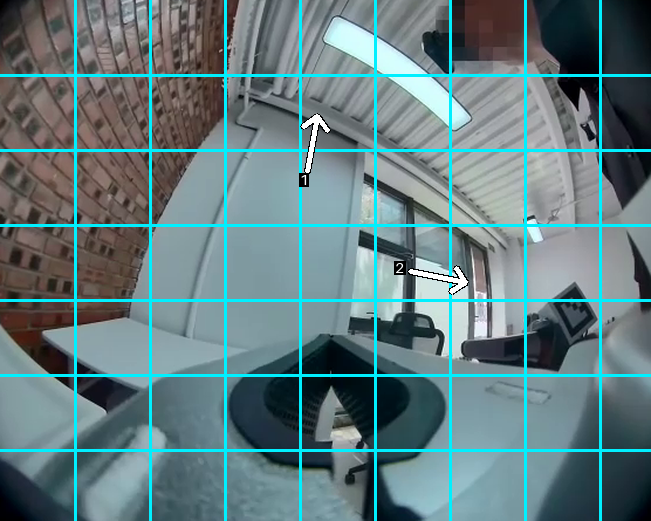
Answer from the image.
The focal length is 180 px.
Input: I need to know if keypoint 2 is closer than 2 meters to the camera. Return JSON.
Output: {"estimate": false}
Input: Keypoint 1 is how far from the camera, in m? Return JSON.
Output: {"estimate_m": 1.39}
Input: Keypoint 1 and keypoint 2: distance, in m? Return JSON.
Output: {"estimate_m": 3.25}
